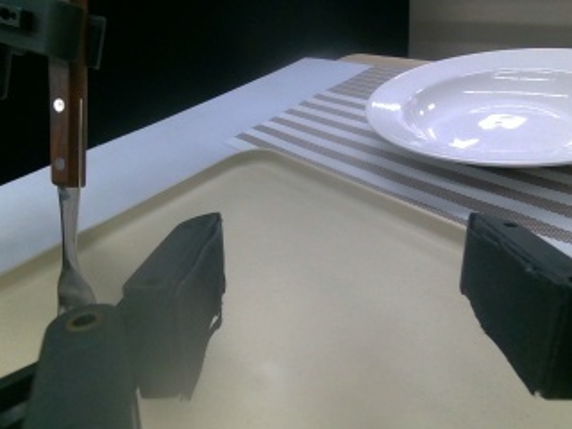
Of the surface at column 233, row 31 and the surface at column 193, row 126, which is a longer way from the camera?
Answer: The surface at column 233, row 31
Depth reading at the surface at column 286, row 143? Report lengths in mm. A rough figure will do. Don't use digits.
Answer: Three hundred sixty-nine millimetres
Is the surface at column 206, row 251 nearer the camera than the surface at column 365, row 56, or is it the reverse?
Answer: The surface at column 206, row 251
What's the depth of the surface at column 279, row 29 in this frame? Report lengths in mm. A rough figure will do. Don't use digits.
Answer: Eight hundred sixty-eight millimetres
